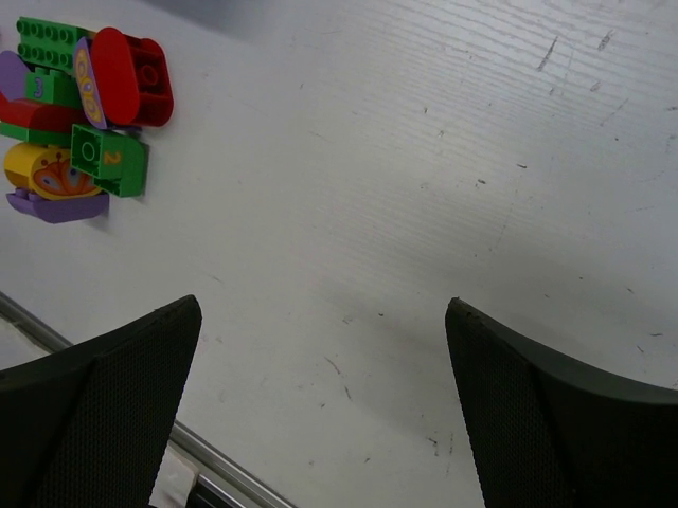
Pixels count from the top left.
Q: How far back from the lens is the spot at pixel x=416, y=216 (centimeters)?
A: 25.2
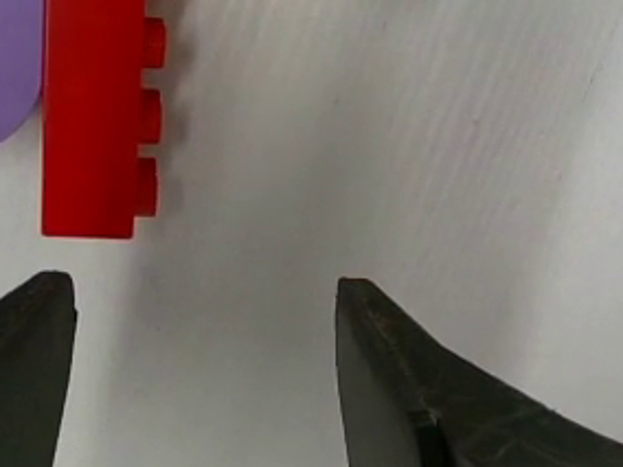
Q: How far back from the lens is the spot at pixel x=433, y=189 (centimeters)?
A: 22.2
